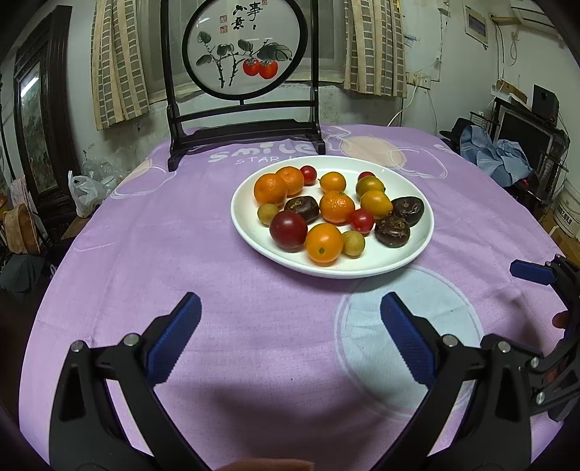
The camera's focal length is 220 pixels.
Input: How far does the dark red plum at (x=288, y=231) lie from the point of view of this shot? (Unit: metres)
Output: around 0.217 metres
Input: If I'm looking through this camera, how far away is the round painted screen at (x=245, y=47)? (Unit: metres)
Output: around 0.352 metres
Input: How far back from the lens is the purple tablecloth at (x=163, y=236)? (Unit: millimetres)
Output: around 258 millimetres
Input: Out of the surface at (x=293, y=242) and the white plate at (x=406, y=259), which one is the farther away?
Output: the surface at (x=293, y=242)
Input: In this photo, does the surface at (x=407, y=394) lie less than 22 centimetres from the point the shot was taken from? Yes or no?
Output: yes
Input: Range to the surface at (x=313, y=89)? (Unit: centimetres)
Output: around 43.2 centimetres
